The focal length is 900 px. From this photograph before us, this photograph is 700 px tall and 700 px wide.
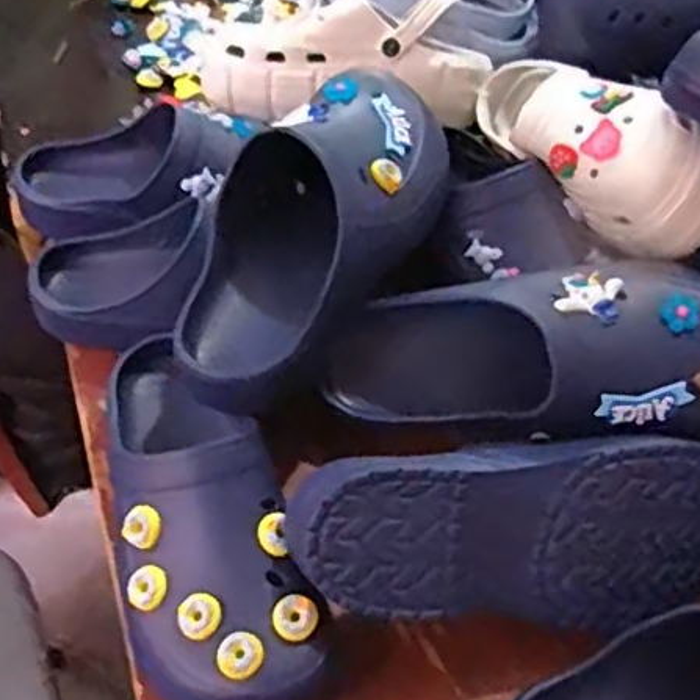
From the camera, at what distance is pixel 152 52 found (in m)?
0.92

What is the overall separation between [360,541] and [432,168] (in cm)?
29.7

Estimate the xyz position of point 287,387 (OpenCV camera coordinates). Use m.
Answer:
(-0.044, 0.027, 0.634)

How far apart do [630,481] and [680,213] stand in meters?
0.20

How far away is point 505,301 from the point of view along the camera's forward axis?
59.8cm

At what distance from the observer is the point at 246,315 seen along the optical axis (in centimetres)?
58.6

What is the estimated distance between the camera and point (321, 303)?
56.9cm

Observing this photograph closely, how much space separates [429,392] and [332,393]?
69mm

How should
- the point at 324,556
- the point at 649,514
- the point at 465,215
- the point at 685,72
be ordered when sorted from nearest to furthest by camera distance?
the point at 324,556 → the point at 649,514 → the point at 685,72 → the point at 465,215

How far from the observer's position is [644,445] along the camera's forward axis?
0.54 m

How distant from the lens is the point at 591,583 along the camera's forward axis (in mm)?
525

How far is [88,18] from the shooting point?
0.97m

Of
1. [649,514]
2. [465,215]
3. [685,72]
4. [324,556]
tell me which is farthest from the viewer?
[465,215]

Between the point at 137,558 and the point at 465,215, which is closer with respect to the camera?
the point at 137,558

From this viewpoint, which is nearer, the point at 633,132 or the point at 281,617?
the point at 281,617

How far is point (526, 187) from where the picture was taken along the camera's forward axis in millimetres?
677

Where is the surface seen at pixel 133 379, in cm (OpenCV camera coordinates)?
(-15.3, 2.1, 64.0)

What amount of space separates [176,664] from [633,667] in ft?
0.89

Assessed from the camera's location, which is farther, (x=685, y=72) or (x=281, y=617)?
(x=685, y=72)

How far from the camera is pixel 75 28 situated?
959 millimetres

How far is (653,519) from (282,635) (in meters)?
0.23

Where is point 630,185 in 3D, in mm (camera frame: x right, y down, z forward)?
(195, -114, 629)

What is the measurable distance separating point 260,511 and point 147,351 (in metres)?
0.18
